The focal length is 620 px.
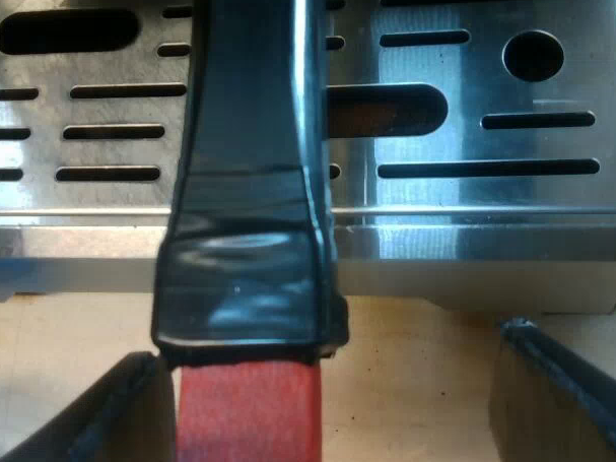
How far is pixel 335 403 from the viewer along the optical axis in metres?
0.234

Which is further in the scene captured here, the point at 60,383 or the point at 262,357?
the point at 60,383

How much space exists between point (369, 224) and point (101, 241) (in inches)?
3.54

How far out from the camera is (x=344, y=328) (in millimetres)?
93

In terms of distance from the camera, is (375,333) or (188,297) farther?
(375,333)

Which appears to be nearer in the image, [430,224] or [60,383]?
[430,224]

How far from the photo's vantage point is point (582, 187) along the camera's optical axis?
18.8 cm

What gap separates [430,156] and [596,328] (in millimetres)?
95

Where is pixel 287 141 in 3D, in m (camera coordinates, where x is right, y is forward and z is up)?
(-0.003, 0.092, 0.013)

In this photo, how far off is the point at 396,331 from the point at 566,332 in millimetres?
62

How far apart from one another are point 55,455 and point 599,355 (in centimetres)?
20.3

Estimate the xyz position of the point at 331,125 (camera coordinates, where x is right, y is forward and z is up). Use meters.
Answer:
(0.008, 0.211, 0.036)

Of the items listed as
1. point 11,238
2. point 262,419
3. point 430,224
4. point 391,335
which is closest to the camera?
point 262,419

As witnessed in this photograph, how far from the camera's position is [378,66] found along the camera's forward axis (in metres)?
0.211

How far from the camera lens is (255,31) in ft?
0.323

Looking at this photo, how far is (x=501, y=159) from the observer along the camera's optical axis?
0.194 metres

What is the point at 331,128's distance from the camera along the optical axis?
8.29 inches

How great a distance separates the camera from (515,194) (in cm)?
19.0

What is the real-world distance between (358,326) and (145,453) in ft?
0.478

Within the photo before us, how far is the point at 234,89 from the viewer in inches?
3.77

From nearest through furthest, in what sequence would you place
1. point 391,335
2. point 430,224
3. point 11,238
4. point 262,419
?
point 262,419 → point 430,224 → point 11,238 → point 391,335

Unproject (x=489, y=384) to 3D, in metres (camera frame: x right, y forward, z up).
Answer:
(0.067, 0.228, -0.056)

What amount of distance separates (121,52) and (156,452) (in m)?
0.163
